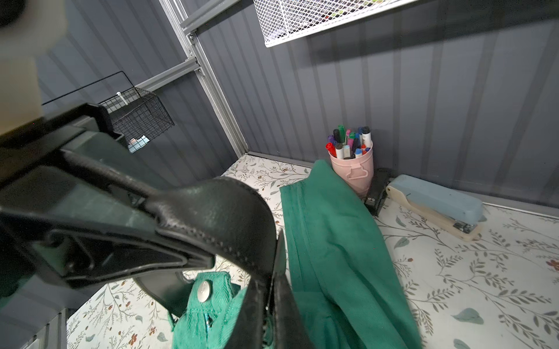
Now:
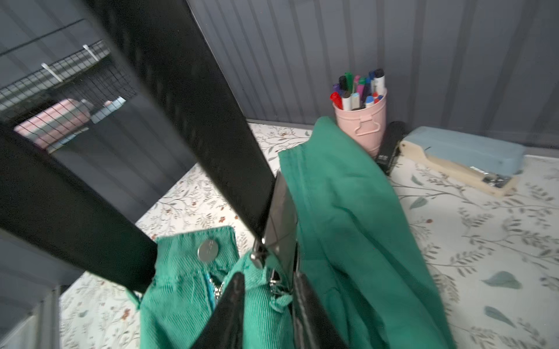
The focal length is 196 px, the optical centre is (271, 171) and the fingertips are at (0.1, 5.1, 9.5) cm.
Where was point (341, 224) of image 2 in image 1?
[334, 259]
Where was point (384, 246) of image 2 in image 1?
[369, 281]
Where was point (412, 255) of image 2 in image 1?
[393, 290]
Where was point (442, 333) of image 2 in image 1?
out of view
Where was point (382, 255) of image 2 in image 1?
[367, 289]
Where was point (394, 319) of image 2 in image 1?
[376, 348]
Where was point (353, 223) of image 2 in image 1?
[344, 259]
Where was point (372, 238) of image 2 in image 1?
[359, 274]
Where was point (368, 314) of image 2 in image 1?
[355, 342]
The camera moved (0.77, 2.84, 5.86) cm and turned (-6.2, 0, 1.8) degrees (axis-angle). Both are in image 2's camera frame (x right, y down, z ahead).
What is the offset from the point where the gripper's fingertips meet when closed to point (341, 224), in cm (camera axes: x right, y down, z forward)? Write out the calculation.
Same point in image 1: (334, 259)
Lens distortion: small
With the camera's turn undone = (334, 259) rotated by (6.2, 0, -1.8) degrees = (334, 233)
Disparity in y = 233 - 224 = 9 px, too small to triangulate
Estimated depth: about 31.8 cm
Right of the camera: about 11.4 cm
Down from the camera: about 8.1 cm
Offset = (right, down, depth) - fingertips = (11.4, 8.1, 31.8) - (0.1, 5.1, 9.5) = (11.3, 3.0, 22.3) cm
If I closed now, would that point be between the fingertips? no
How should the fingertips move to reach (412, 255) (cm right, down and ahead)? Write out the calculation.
Same point in image 1: (393, 290)
Lens distortion: small, but non-square pixels can throw off triangulation
Estimated depth: about 25.6 cm
Right of the camera: about 18.5 cm
Down from the camera: about 10.3 cm
Offset = (right, down, depth) - fingertips = (18.5, 10.3, 25.6) - (0.1, 5.1, 9.5) = (18.4, 5.2, 16.1) cm
If I closed now, would that point be between the fingertips? no
